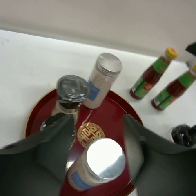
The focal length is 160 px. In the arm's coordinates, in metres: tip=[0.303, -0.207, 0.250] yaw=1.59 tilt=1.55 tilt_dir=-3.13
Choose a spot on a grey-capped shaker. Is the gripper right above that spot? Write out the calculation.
Grey-capped shaker: pixel (71, 92)
Spot straight below the gripper: (58, 175)
Gap right in the picture ~ -0.017 m (measured parallel to the ground, though from here the point appears right of the landing spot)
Gap up in the picture ~ 0.108 m
Picture right, in the arm's axes = (cos(yaw), sin(yaw)) = (cos(1.59), sin(1.59)) = (-0.019, 1.000)
Picture up, in the arm's axes = (-sin(yaw), cos(yaw)) = (-1.000, -0.019)
Move = gap right * picture right + gap up * picture up = -0.017 * (-0.019, 1.000) + 0.108 * (-1.000, -0.019) = (-0.108, -0.019) m
Goal = tip + move = (0.303, -0.207) + (-0.108, -0.019) = (0.195, -0.226) m
Distance to move = sqrt((-0.108)**2 + (-0.019)**2) = 0.110 m
Lined up (within 0.02 m)? 0.110 >= 0.02, so no
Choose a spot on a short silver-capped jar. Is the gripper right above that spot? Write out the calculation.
Short silver-capped jar: pixel (98, 163)
Spot straight below the gripper: (58, 175)
Gap right in the picture ~ 0.032 m
Gap up in the picture ~ -0.016 m (measured parallel to the ground, though from here the point appears above the landing spot)
Picture right, in the arm's axes = (cos(yaw), sin(yaw)) = (cos(1.59), sin(1.59)) = (-0.019, 1.000)
Picture up, in the arm's axes = (-sin(yaw), cos(yaw)) = (-1.000, -0.019)
Move = gap right * picture right + gap up * picture up = 0.032 * (-0.019, 1.000) + (-0.016) * (-1.000, -0.019) = (0.015, 0.032) m
Goal = tip + move = (0.303, -0.207) + (0.015, 0.032) = (0.318, -0.175) m
Distance to move = sqrt(0.015**2 + 0.032**2) = 0.035 m
Lined up (within 0.02 m)? 0.035 >= 0.02, so no
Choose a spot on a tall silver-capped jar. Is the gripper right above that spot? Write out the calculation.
Tall silver-capped jar: pixel (102, 78)
Spot straight below the gripper: (58, 175)
Gap right in the picture ~ 0.044 m
Gap up in the picture ~ 0.173 m
Picture right, in the arm's axes = (cos(yaw), sin(yaw)) = (cos(1.59), sin(1.59)) = (-0.019, 1.000)
Picture up, in the arm's axes = (-sin(yaw), cos(yaw)) = (-1.000, -0.019)
Move = gap right * picture right + gap up * picture up = 0.044 * (-0.019, 1.000) + 0.173 * (-1.000, -0.019) = (-0.174, 0.041) m
Goal = tip + move = (0.303, -0.207) + (-0.174, 0.041) = (0.129, -0.166) m
Distance to move = sqrt((-0.174)**2 + 0.041**2) = 0.179 m
Lined up (within 0.02 m)? 0.179 >= 0.02, so no
